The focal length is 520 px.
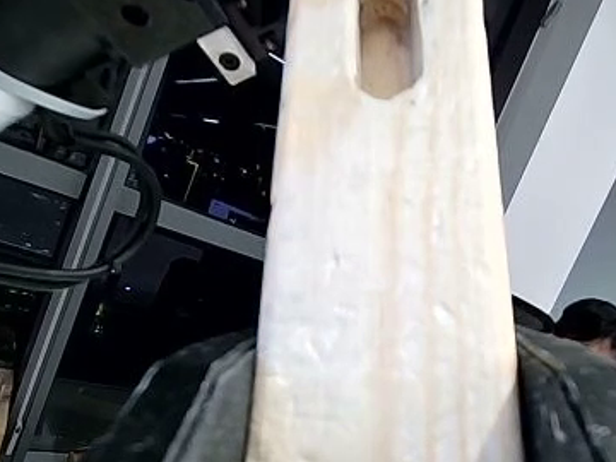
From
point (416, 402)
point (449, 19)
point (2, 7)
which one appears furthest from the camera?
point (2, 7)

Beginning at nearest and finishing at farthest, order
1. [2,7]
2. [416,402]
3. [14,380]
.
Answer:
[416,402], [2,7], [14,380]

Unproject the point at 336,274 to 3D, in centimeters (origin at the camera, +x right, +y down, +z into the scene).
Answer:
(0.4, 0.7, 8.0)

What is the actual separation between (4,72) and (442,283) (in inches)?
5.69

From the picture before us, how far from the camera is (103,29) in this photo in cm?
14.7

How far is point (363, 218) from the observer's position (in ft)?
0.272

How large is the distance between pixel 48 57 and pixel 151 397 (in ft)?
0.417

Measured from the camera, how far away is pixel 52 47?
0.526 feet

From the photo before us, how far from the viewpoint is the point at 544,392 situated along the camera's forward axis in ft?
0.205

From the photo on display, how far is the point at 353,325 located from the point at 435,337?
1.2 centimetres

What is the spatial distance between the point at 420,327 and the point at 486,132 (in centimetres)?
3.6

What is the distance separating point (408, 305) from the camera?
7.6 cm

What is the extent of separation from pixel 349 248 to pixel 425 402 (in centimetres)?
2.6

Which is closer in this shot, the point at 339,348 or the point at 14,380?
the point at 339,348

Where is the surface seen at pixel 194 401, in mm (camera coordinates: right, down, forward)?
(-14, 21, 66)

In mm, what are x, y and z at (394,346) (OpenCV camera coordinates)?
(13, 17, 74)

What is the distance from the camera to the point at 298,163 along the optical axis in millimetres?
89

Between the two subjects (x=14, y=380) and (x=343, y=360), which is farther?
(x=14, y=380)

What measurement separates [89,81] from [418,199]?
13.5 centimetres

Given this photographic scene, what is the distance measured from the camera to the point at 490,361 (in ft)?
0.232

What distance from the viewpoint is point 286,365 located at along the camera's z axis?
0.075 metres

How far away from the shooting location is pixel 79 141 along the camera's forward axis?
0.234 m

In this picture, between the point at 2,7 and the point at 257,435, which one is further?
the point at 2,7
